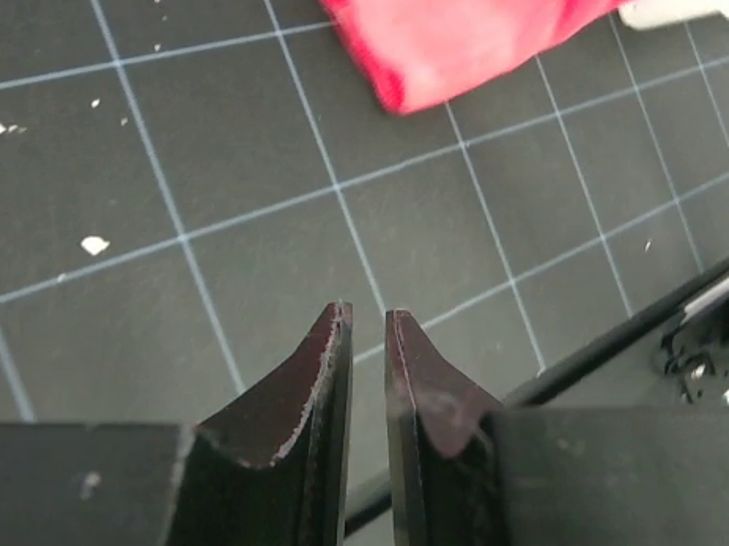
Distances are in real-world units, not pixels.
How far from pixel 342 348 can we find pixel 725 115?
2.064ft

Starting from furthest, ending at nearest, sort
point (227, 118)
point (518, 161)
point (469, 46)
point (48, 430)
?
point (518, 161) > point (469, 46) > point (227, 118) > point (48, 430)

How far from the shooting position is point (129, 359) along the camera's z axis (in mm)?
341

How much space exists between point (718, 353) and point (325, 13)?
434mm

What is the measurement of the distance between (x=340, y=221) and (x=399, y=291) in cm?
6.2

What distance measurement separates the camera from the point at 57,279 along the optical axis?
33.0 cm

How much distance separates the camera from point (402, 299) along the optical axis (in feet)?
1.369

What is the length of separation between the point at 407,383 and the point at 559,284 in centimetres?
41.3

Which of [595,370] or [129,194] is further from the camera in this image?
[595,370]

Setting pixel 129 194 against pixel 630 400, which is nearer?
pixel 129 194

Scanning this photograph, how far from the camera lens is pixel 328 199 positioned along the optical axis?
0.402 meters

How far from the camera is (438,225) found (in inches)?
17.16

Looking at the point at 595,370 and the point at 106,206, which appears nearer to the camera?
the point at 106,206

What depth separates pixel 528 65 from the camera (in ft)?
1.602

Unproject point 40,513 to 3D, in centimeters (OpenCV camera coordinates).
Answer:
(-1.6, 1.2, 3.2)

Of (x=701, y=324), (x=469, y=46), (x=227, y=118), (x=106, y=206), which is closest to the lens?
(x=106, y=206)

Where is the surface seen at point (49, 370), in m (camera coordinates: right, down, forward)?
(-0.162, 0.050, 0.324)

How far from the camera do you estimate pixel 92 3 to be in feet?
1.148

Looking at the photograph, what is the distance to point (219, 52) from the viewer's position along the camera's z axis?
14.94 inches

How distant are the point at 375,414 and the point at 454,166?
7.26 inches

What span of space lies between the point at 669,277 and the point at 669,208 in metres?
0.063

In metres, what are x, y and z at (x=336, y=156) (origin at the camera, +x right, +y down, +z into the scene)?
(-0.019, -0.077, 0.407)

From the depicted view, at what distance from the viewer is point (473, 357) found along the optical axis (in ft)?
1.436
